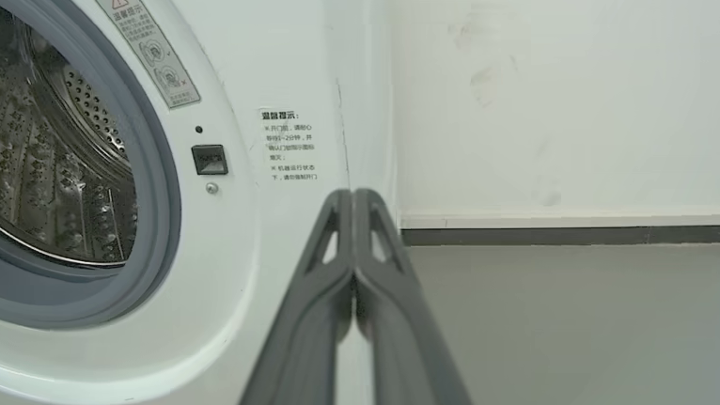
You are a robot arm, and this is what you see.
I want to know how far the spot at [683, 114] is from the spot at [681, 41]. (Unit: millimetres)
approximately 134 millimetres
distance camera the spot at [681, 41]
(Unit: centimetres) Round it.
approximately 79 centimetres
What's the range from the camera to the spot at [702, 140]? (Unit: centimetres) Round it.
approximately 87 centimetres
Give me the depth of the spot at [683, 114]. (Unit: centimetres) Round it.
approximately 85 centimetres
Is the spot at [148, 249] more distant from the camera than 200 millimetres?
yes
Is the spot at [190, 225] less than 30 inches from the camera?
yes
